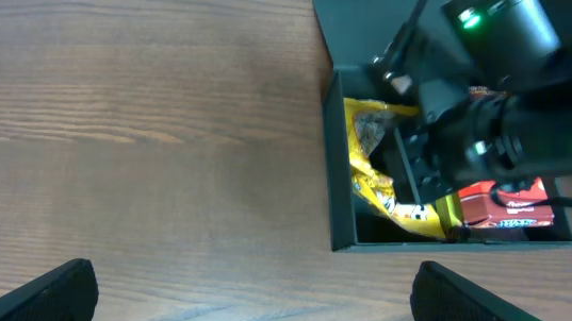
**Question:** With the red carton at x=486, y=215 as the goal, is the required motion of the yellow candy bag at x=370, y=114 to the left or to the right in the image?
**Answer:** right

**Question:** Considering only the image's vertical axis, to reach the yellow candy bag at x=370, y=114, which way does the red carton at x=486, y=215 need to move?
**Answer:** up

